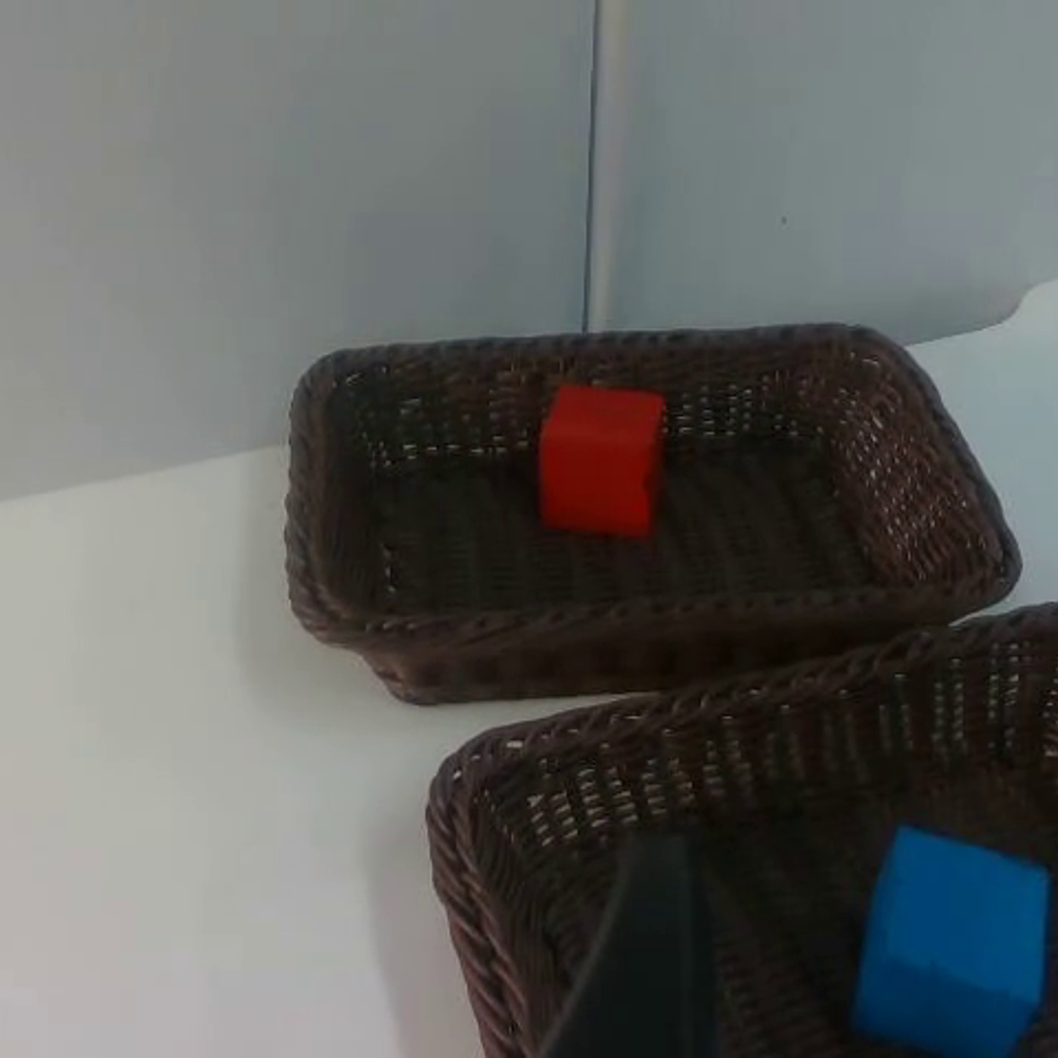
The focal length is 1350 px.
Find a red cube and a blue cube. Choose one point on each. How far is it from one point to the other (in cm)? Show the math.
Red cube: at (600, 435), depth ≈ 59.2 cm
Blue cube: at (953, 946), depth ≈ 42.3 cm
Offset in the image plane ≈ 20.4 cm
Depth offset = 59.2 - 42.3 = 16.9 cm
Distance = √(offset in the image plane² + depth offset²) = √(20.4² + 16.9²) = 26.5 cm
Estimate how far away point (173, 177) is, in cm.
57.1
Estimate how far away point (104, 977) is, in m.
0.477
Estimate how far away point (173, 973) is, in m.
0.478
